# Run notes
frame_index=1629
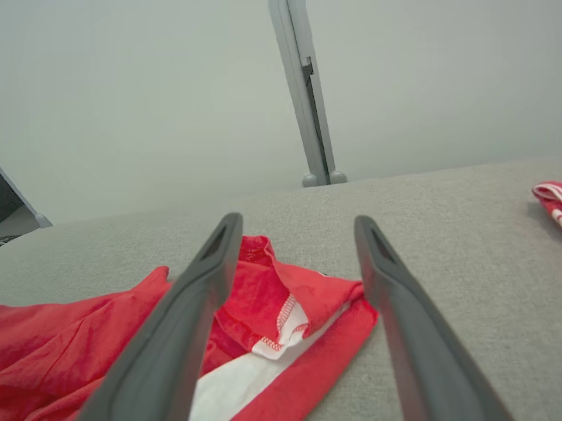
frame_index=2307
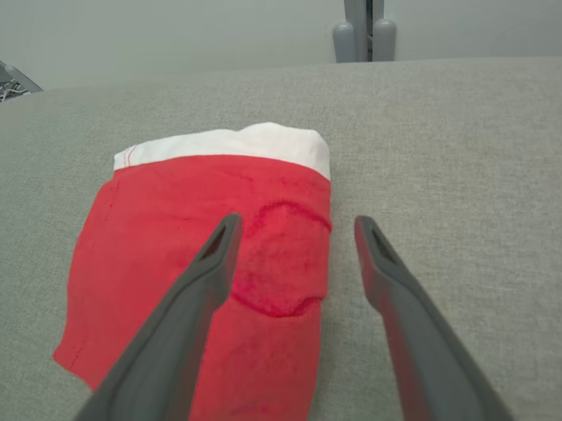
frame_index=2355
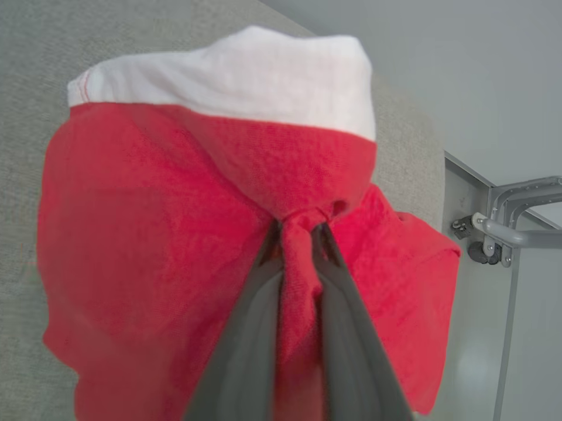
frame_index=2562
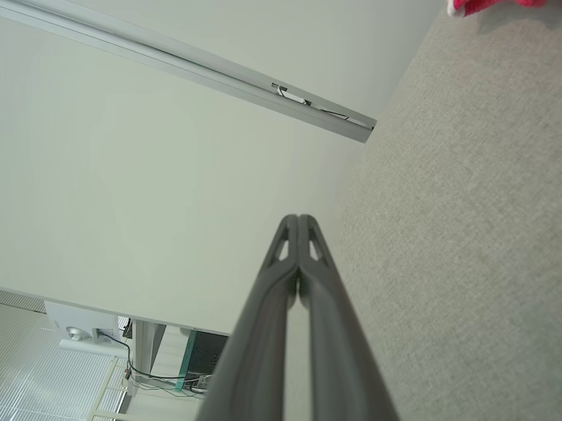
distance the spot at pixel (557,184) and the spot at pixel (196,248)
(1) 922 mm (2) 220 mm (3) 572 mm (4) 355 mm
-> 1
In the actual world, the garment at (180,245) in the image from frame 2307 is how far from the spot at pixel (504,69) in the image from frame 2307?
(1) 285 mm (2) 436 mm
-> 1
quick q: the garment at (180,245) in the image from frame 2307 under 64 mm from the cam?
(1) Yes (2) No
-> 2
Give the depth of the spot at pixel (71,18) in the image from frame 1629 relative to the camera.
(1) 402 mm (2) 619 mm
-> 2
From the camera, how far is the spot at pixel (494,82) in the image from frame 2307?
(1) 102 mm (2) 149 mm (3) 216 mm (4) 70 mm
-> 3
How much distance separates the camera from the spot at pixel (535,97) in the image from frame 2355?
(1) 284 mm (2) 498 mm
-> 2
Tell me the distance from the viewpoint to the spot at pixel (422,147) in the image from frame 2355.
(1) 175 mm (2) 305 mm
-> 2
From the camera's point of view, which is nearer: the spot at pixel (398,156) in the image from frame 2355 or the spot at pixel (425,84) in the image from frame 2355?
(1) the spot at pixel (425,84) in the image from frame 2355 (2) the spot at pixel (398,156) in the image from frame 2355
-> 2
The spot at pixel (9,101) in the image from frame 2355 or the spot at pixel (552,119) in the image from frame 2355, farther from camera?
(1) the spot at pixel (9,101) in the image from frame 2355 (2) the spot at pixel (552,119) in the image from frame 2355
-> 2
